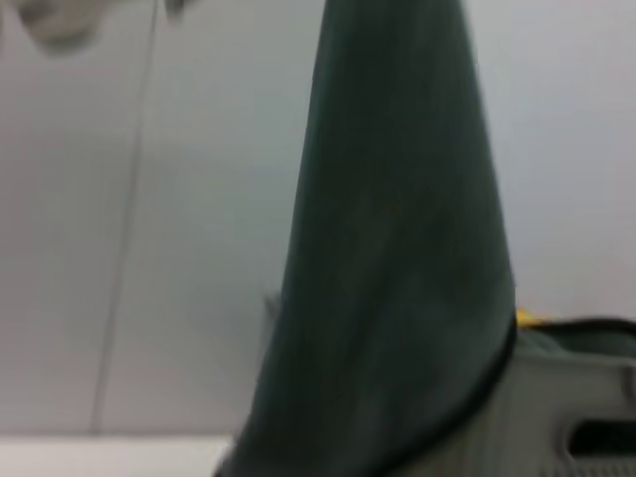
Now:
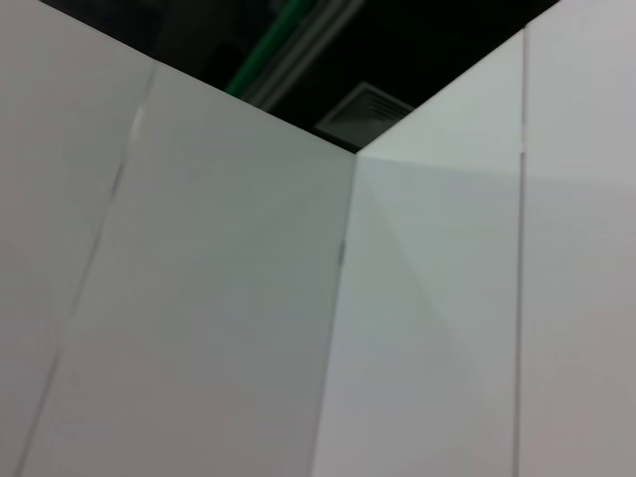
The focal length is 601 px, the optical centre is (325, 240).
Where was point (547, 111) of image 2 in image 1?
out of view
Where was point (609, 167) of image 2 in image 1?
out of view
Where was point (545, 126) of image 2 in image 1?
out of view
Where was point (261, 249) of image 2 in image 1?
out of view
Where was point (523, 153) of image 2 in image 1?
out of view
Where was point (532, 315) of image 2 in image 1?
out of view
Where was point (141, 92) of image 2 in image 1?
out of view
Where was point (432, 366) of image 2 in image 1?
out of view
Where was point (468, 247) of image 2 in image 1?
out of view
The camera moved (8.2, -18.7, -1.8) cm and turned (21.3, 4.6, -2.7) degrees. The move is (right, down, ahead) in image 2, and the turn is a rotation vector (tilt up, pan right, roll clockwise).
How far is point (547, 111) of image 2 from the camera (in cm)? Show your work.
Match in image 1: out of view, so can't triangulate
Depth by eye ≈ 65.9 cm
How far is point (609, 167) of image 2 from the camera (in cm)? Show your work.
Match in image 1: out of view, so can't triangulate
Depth by eye ≈ 56.7 cm
